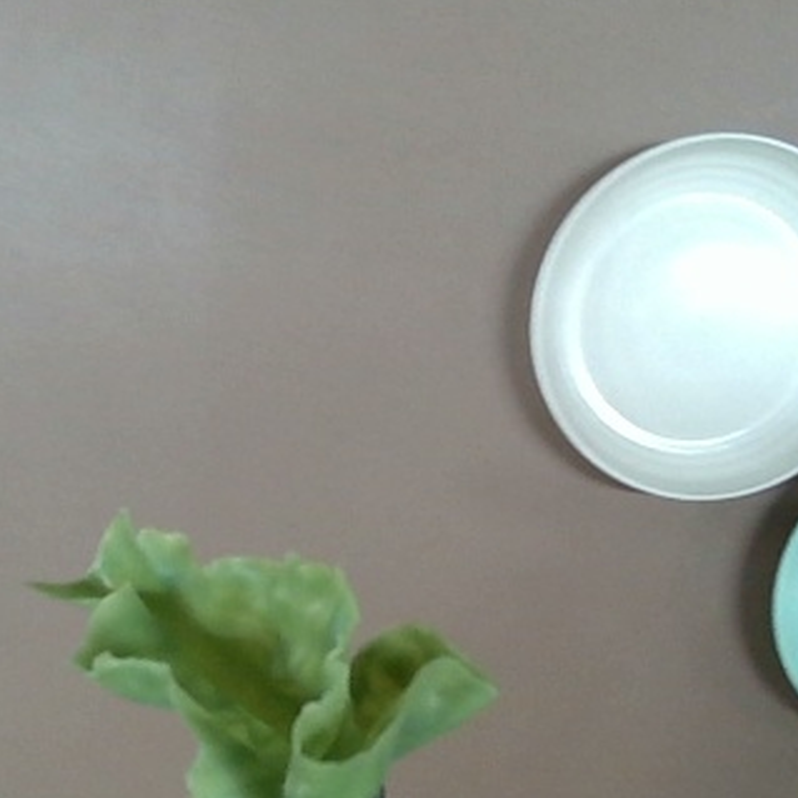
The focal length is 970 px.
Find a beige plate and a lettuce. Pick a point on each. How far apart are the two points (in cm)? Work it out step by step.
Beige plate: at (711, 313), depth: about 54.2 cm
Lettuce: at (268, 689), depth: about 14.0 cm
Offset in the image plane: about 23.8 cm
Depth offset = 54.2 - 14.0 = 40.2 cm
Total distance = sqrt(offset in the image plane^2 + depth offset^2) = sqrt(23.8^2 + 40.2^2) = 46.7 cm
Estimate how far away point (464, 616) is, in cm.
59.2
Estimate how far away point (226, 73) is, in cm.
51.8
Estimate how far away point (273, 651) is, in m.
0.139
